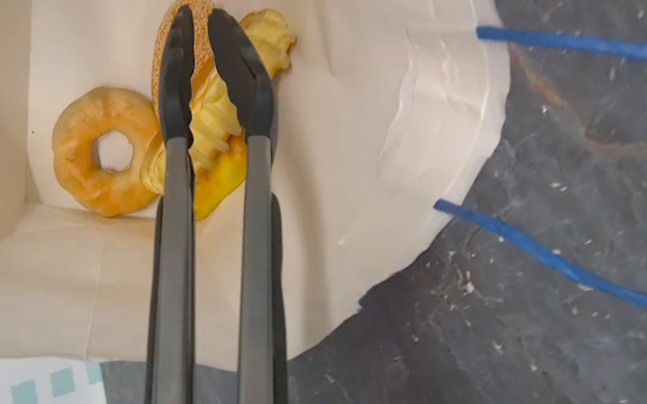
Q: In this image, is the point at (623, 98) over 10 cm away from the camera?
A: yep
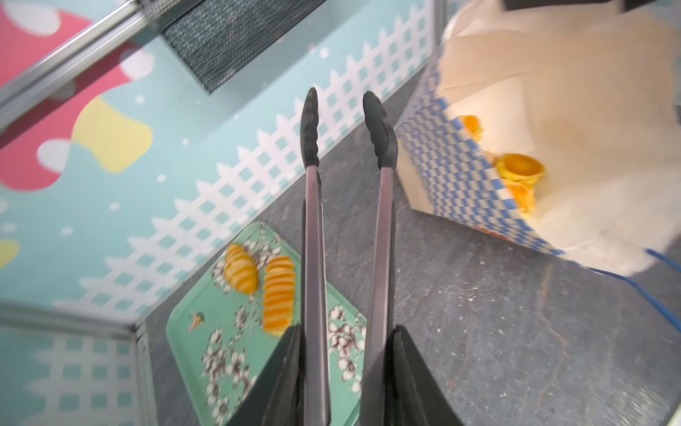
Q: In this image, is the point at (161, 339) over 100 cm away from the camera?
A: nope
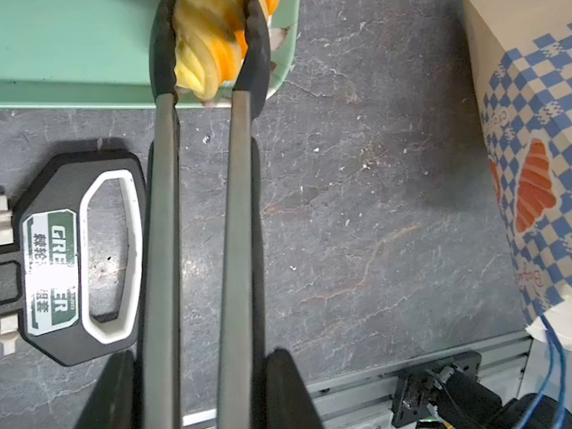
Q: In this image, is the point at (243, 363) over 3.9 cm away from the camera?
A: yep
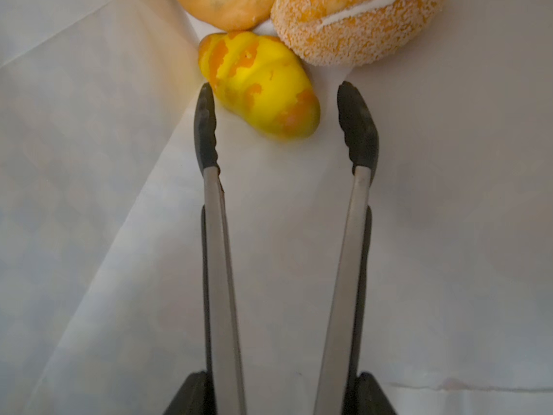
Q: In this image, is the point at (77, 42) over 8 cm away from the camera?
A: yep
